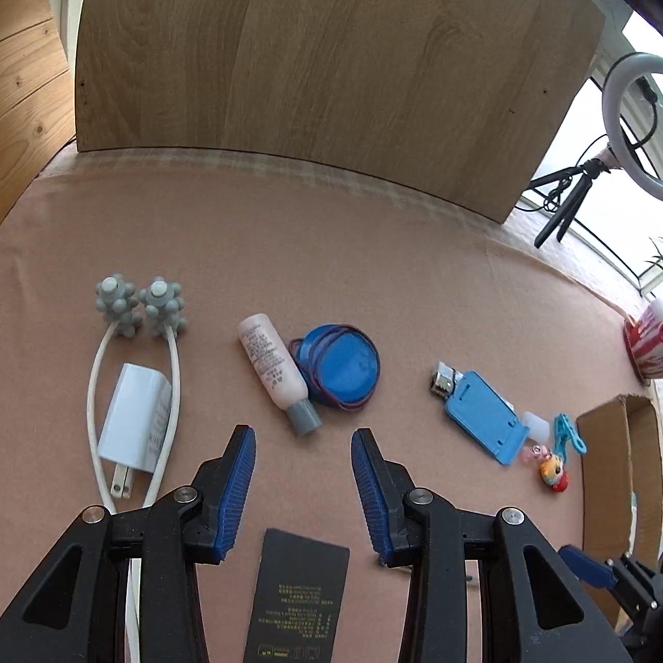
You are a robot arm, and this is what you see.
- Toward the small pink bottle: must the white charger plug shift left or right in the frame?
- right
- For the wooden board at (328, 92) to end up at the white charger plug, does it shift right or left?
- left
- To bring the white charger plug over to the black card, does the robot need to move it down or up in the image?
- down
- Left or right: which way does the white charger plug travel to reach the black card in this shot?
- right
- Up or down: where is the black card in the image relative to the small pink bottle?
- down
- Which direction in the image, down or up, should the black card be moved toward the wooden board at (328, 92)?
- up
